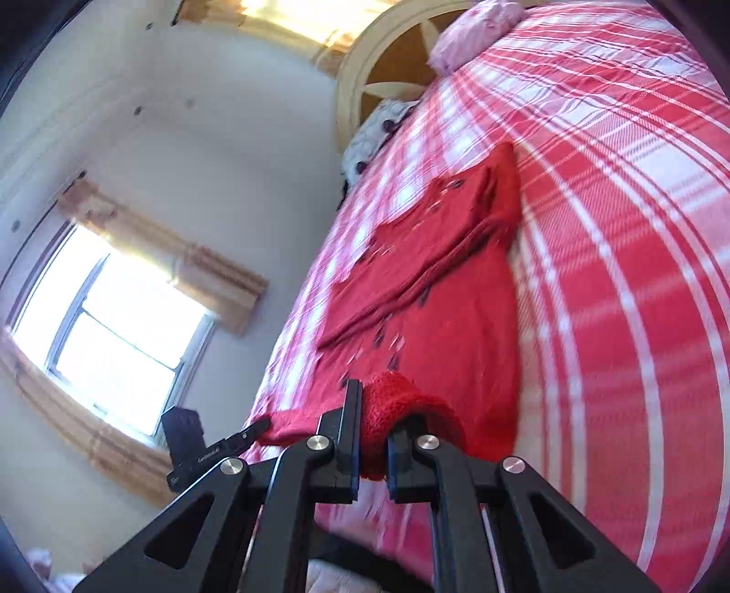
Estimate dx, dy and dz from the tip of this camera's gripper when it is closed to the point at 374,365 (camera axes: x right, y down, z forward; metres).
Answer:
(0.007, 0.021, 0.184)

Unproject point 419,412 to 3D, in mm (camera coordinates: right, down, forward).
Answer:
(19, 35, 96)

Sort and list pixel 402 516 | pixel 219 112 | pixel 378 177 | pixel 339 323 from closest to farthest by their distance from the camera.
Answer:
pixel 402 516 → pixel 339 323 → pixel 378 177 → pixel 219 112

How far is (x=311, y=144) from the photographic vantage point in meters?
1.839

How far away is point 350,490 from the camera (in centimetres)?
6.5

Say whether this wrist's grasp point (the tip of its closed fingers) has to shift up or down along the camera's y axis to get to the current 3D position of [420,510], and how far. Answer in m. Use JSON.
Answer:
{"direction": "down", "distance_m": 0.101}

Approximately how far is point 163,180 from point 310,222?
4.346 feet

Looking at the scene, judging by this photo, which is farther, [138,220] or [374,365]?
[138,220]

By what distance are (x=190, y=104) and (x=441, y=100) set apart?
222.2 centimetres

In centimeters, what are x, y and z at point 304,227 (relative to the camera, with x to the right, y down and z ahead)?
(-51.1, -69.8, 214.3)

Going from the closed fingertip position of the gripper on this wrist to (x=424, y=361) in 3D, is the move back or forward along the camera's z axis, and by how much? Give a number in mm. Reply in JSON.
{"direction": "forward", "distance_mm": 104}

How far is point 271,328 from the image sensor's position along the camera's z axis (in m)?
1.772

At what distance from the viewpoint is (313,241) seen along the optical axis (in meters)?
2.142

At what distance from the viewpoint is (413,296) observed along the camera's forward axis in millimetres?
310

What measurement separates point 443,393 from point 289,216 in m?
2.204

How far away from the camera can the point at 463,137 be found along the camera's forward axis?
434 millimetres

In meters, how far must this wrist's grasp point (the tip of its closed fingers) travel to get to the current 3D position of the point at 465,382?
0.083

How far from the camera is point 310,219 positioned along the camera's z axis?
2211 millimetres

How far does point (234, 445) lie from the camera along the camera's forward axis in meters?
0.298

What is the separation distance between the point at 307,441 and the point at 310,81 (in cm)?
214.5

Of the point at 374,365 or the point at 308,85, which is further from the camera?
the point at 308,85

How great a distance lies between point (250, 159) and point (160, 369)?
6.002 feet

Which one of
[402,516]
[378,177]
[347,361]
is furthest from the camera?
[378,177]

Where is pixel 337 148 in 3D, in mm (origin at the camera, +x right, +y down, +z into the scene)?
(-220, -1224, 1806)

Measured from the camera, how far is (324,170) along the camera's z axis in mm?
2020

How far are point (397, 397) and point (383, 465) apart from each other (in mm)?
25

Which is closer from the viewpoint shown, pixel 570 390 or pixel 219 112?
pixel 570 390
